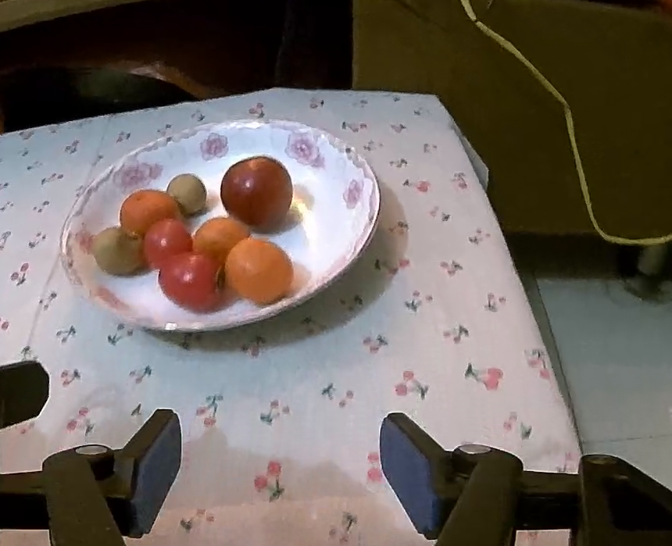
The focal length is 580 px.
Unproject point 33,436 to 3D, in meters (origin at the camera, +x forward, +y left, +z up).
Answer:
(0.251, 0.148, -0.081)

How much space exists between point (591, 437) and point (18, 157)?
0.620 metres

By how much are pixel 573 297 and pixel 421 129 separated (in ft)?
1.249

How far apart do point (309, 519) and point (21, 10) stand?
1.405 ft

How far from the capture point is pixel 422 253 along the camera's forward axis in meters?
0.331

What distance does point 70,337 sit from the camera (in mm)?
297

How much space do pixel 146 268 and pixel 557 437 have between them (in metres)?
0.237

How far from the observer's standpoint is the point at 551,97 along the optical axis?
0.464m

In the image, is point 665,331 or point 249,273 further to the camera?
point 665,331

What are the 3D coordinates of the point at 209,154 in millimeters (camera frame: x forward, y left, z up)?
(384, 85, 81)

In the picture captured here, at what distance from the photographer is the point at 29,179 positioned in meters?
0.415

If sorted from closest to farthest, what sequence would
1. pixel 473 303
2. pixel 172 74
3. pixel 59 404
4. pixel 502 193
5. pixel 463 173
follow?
pixel 59 404 < pixel 473 303 < pixel 463 173 < pixel 172 74 < pixel 502 193

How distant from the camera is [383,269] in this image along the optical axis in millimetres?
324

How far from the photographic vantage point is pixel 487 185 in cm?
53.8

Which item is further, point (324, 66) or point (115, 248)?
point (324, 66)

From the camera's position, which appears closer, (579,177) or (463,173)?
(463,173)

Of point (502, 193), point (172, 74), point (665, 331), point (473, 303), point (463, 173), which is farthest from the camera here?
point (665, 331)

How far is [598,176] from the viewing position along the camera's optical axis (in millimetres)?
506

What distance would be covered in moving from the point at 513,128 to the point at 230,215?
0.288 metres

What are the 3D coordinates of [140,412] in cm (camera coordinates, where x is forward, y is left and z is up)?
(26.1, 9.3, -6.7)

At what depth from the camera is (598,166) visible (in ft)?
1.645

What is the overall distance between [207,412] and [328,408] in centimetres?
5.7

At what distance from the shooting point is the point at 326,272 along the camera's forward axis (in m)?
0.299
